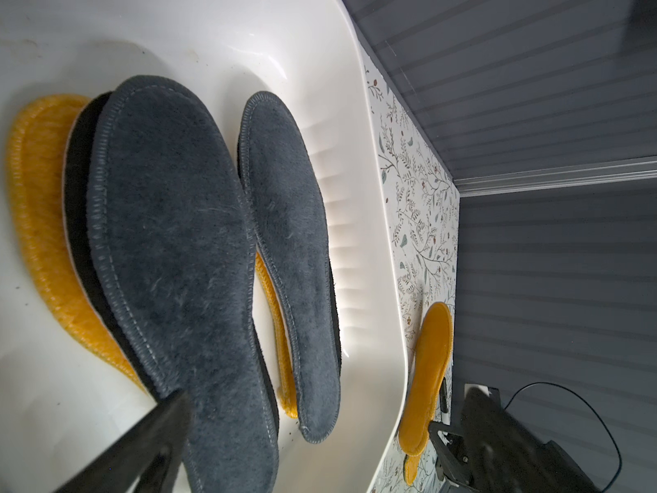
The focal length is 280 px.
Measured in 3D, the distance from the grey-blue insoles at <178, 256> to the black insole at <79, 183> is 50 millimeters.
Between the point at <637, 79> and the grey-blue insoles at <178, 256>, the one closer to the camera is the grey-blue insoles at <178, 256>.
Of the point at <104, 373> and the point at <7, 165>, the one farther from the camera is the point at <104, 373>.
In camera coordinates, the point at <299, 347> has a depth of 211 millimeters.
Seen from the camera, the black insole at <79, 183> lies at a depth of 119 millimeters.
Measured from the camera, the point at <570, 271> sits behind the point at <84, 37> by 524 millimeters.
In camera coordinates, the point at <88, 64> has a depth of 135 millimeters.
